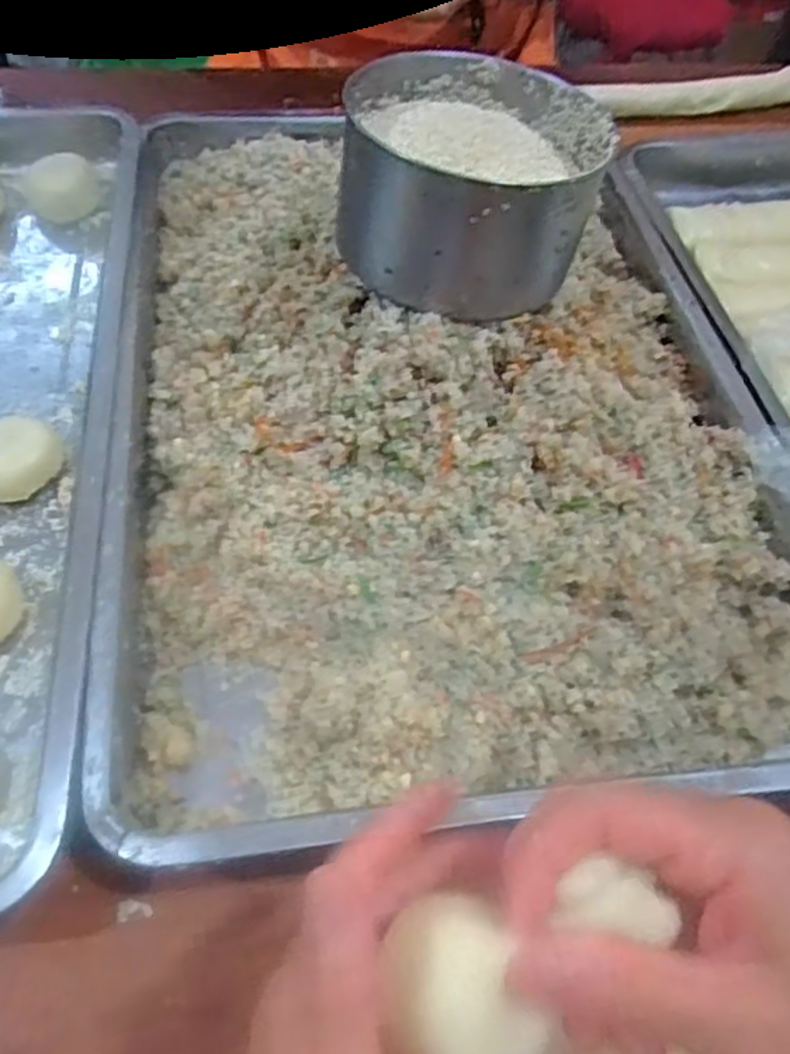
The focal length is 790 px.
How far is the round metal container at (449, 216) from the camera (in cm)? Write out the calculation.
Endpoints: (342, 149), (616, 149)
Physical span ≈ 15.3 cm
Span in the image = 616 − 342 = 274 px
Depth = focal length × physical span ÷ span in the image = 790 × 15.3 ÷ 274 = 44.1 cm
